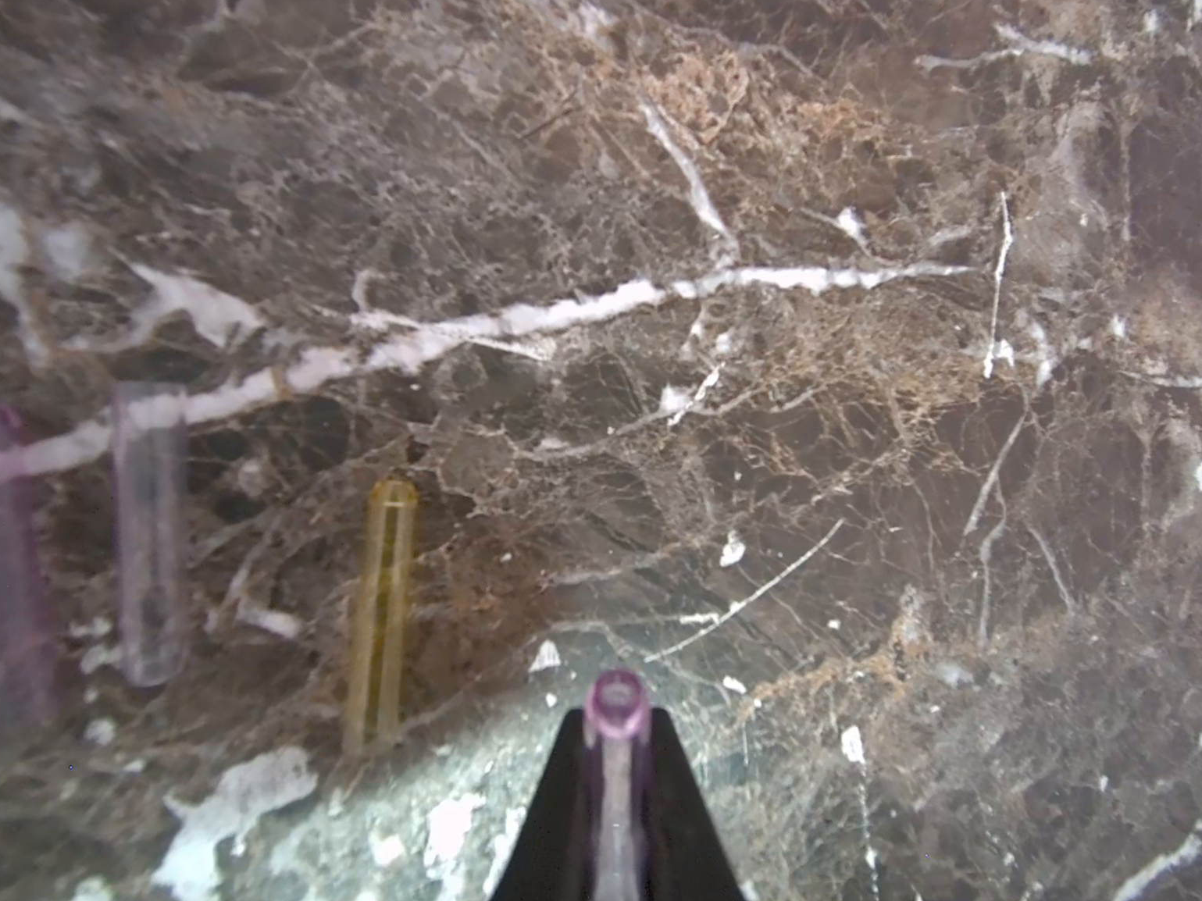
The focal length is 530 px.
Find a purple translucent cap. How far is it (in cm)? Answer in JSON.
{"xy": [618, 710], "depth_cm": 8.7}
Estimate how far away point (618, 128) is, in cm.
12.3
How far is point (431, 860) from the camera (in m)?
0.110
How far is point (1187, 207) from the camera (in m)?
0.203
